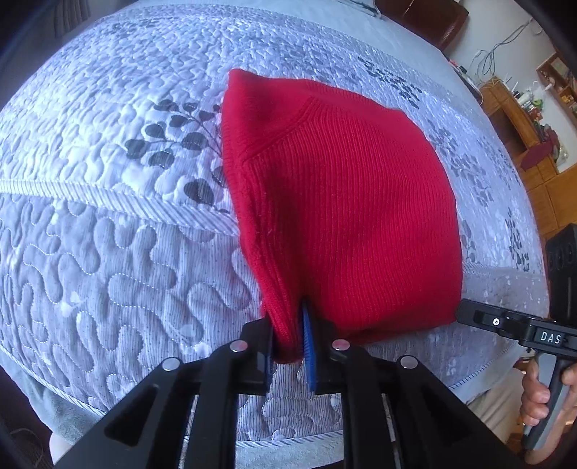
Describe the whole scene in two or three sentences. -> A bed is covered with a pale, quilted bedspread decorated with dark leaf patterns, and a folded red knit item lies on top of it. Black gripper jaws extend from the bottom edge toward the red fabric, while a hand at the right holds a device with a black arm. Wooden furniture and some cables are visible in the upper right background.
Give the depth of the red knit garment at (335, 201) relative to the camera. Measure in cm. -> Somewhere near 13.4 centimeters.
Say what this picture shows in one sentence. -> A red knit item lies on a pale quilted bedspread, with the black jaws of a gripper reaching over it.
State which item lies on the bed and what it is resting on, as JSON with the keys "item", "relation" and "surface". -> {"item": "red knit fabric item", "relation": "on", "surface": "pale quilted bedspread"}
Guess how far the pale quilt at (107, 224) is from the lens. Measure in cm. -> It's roughly 11.7 centimeters from the lens.
